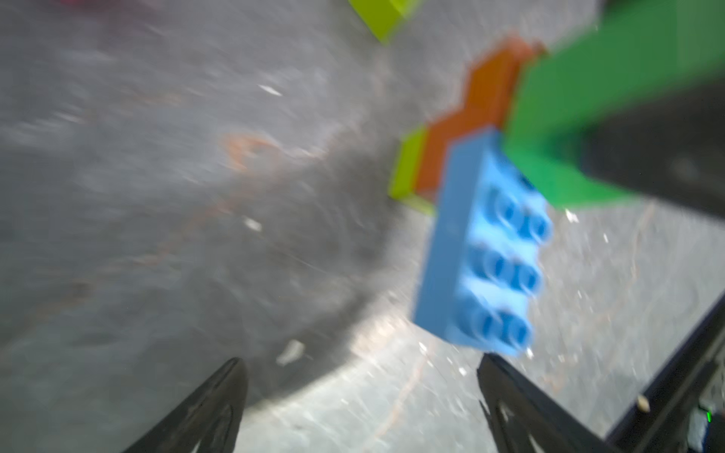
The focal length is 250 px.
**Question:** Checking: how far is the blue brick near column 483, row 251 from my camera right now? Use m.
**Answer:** 0.076 m

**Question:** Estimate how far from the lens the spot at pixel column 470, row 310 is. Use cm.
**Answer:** 7.4 cm

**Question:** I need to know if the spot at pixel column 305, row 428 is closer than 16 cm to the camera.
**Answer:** yes

